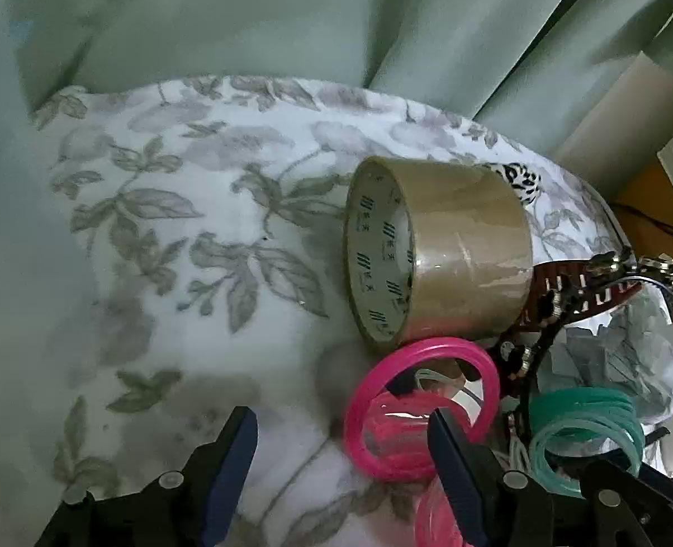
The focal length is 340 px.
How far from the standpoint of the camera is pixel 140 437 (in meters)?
0.119

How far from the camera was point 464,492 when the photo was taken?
0.227 ft

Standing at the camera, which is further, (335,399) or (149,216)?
(149,216)

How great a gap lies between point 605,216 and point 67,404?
19.77 inches

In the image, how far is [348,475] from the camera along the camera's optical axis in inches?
5.10

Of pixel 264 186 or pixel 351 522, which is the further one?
pixel 264 186

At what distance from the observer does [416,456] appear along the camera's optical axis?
0.451ft

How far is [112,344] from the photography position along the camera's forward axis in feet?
0.454

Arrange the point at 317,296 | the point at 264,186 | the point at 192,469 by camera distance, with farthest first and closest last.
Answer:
the point at 264,186
the point at 317,296
the point at 192,469

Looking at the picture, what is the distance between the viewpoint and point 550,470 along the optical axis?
131 millimetres

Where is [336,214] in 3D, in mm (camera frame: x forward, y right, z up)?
(208, 0, 36)

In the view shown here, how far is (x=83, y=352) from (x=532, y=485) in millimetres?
188

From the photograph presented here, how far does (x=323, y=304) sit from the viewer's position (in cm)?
17.3

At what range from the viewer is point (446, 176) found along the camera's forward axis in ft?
0.402

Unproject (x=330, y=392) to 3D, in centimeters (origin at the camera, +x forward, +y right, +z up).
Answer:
(14.9, -0.3, -5.4)

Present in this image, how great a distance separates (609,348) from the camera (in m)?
0.130

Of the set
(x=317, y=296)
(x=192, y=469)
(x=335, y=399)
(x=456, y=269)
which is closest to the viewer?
(x=192, y=469)

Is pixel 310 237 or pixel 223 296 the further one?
pixel 310 237

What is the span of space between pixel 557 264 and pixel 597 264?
2.1cm

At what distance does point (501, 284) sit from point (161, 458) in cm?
15.5

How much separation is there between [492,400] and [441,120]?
0.855 feet

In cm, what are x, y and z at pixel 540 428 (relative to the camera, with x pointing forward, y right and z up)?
(12.5, 9.4, -6.7)

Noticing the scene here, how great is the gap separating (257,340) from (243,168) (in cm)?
12.1
